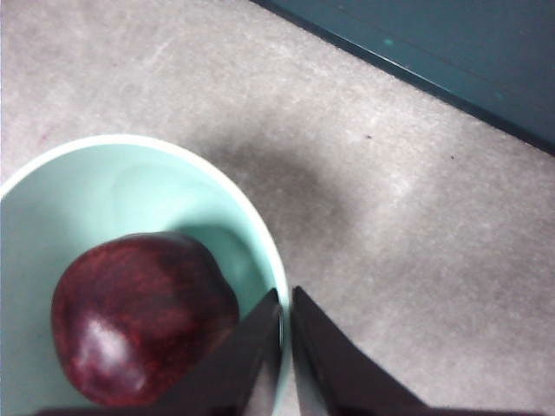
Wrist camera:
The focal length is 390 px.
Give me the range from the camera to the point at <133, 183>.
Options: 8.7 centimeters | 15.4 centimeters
15.4 centimeters

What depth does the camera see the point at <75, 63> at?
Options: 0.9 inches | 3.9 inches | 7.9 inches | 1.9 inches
7.9 inches

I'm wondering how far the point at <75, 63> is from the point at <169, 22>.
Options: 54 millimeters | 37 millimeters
54 millimeters

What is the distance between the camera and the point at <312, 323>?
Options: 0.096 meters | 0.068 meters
0.096 meters

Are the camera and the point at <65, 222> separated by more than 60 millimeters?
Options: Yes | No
Yes

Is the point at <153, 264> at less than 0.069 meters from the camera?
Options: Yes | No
No

